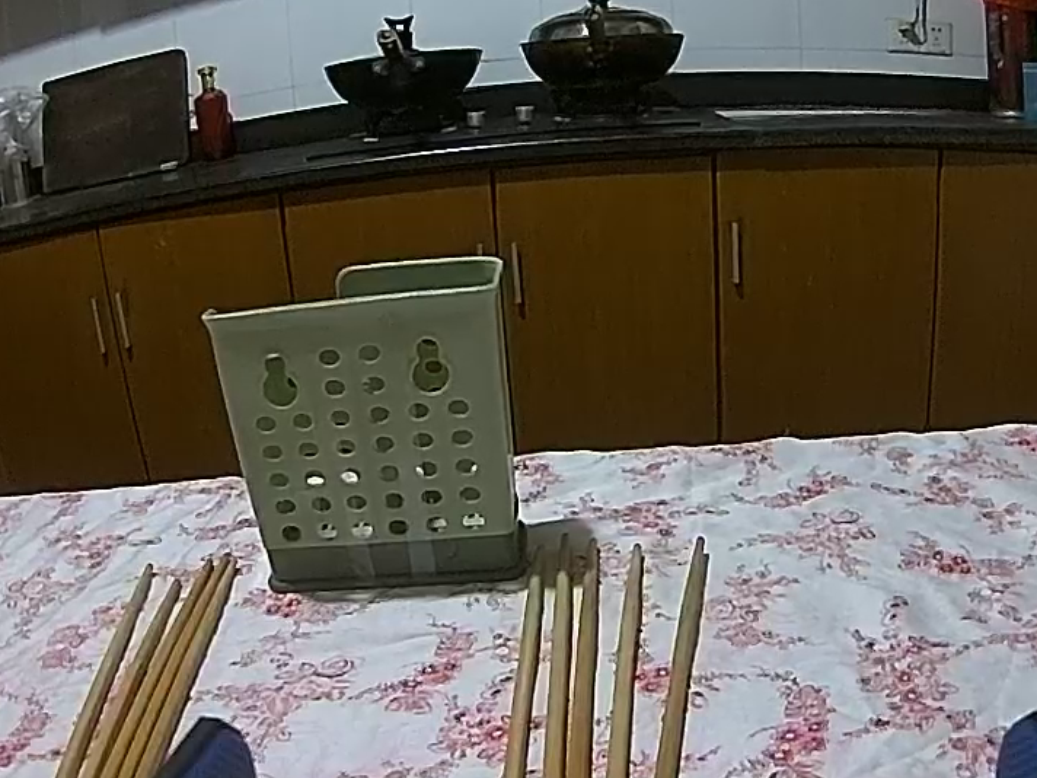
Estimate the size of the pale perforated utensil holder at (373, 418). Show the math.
Real size ≈ 15.7 cm
Opposite edges: (350, 269), (376, 585)
Apparent size = √((376 − 350)² + (585 − 269)²) = 317 px
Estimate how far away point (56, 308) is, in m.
1.469
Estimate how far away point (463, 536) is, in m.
0.423
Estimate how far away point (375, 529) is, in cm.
41.7
